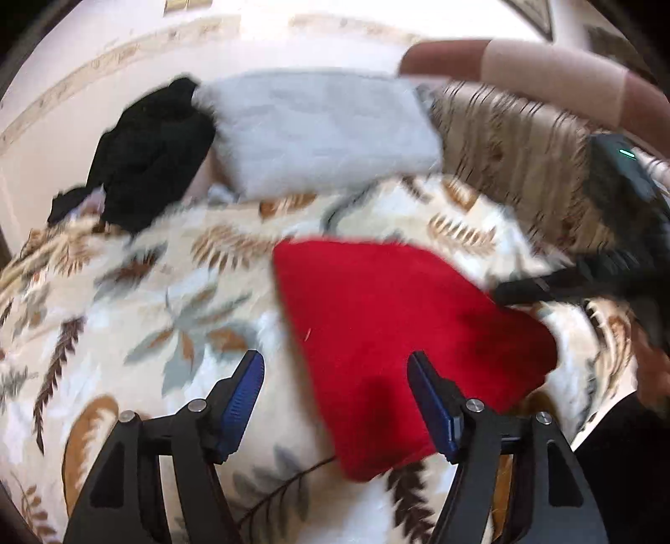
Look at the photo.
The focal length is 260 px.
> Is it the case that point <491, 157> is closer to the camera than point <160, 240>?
no
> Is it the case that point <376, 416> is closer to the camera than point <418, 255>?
yes
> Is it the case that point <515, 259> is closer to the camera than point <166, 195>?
yes
